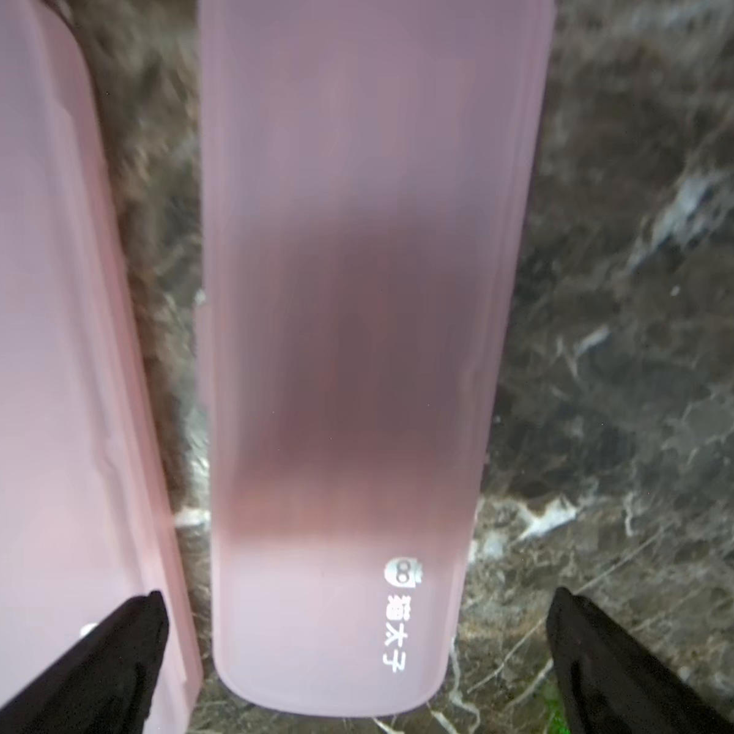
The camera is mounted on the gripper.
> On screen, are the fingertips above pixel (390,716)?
Yes.
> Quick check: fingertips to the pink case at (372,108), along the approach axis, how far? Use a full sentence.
The along-axis distance from the fingertips to the pink case at (372,108) works out to 6.1 centimeters.
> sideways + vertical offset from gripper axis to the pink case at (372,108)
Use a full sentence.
To line the gripper up with the pink case at (372,108) in its own frame, it should move 0.4 centimeters right and 9.7 centimeters up.
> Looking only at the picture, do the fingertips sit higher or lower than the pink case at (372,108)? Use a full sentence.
The fingertips are lower in the picture.
